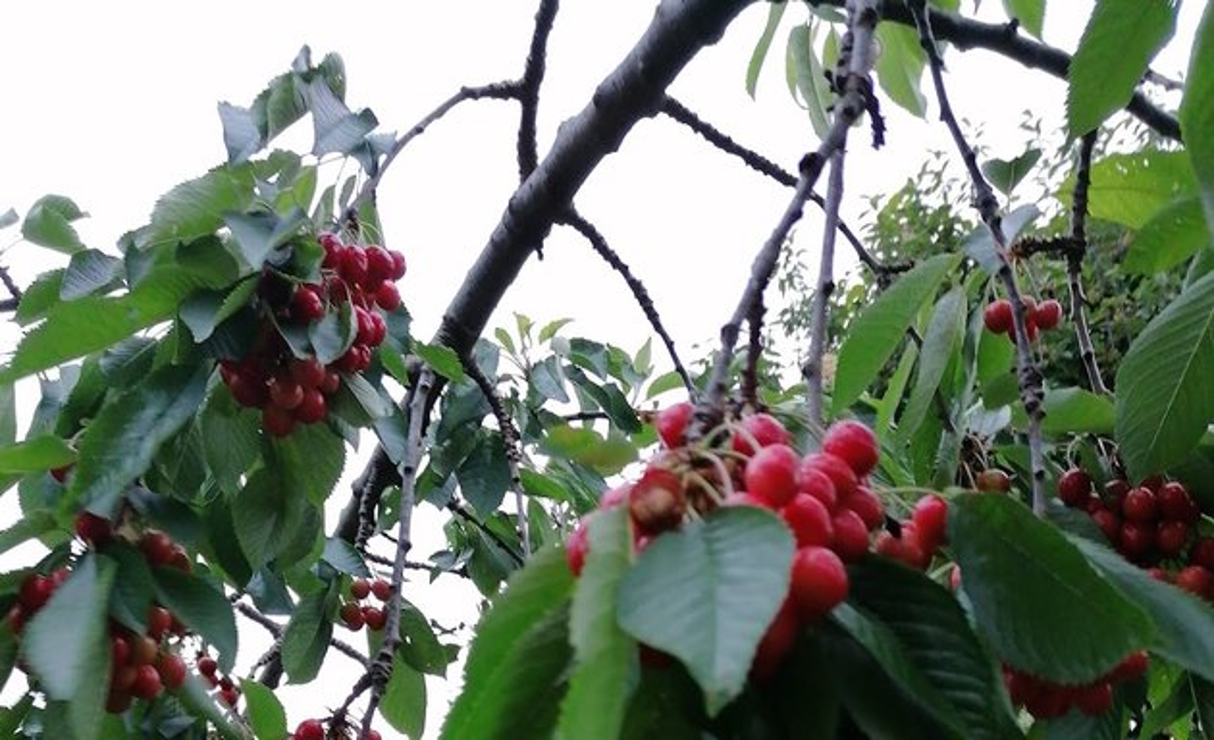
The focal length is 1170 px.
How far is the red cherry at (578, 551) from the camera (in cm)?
45.1
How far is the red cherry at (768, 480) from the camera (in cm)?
45.0
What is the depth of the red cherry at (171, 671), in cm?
117.7
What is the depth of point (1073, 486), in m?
0.85
